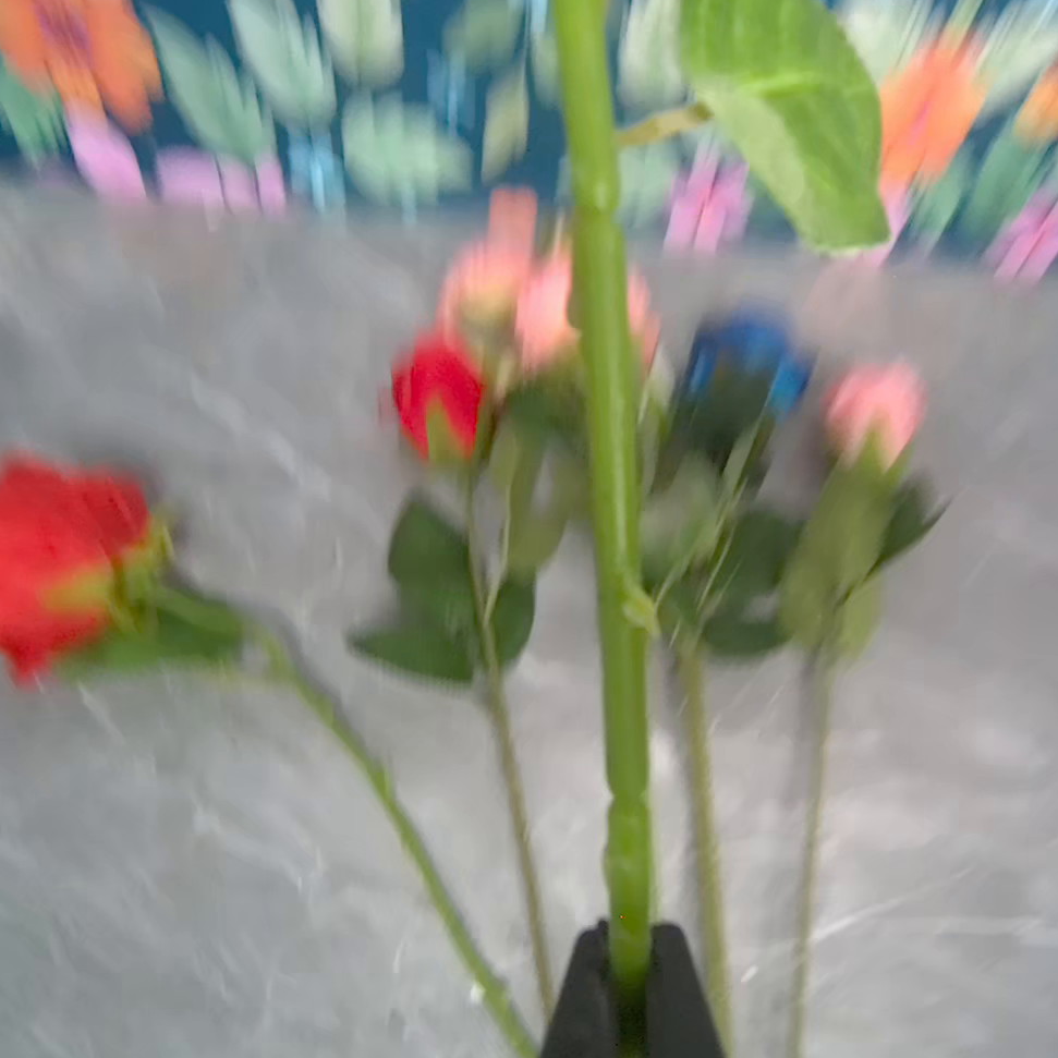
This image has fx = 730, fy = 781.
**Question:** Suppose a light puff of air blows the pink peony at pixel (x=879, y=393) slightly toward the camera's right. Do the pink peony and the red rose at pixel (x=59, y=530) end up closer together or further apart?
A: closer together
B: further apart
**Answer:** B

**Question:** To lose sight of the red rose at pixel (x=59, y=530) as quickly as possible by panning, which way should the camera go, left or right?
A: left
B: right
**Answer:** B

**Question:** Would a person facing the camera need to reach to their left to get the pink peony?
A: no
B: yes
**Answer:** B

